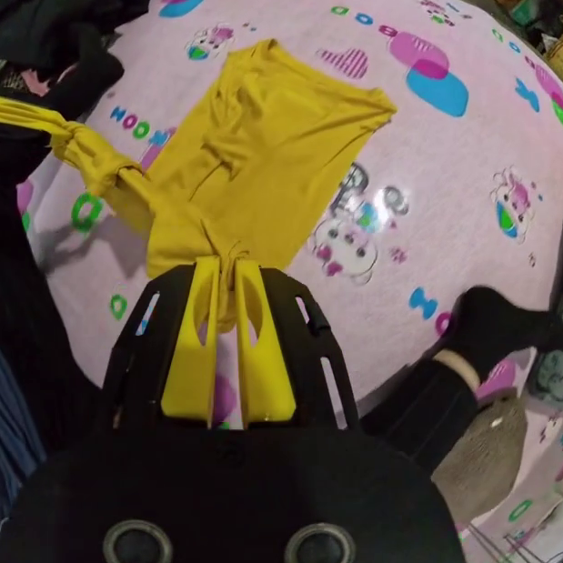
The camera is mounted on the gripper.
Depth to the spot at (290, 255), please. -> The depth is 343 mm.
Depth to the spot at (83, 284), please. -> The depth is 366 mm.
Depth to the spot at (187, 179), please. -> The depth is 342 mm.
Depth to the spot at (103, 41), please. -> The depth is 346 mm.
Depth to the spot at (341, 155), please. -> The depth is 336 mm.
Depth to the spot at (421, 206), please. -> The depth is 333 mm.
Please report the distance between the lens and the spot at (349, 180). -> That's 340 mm.
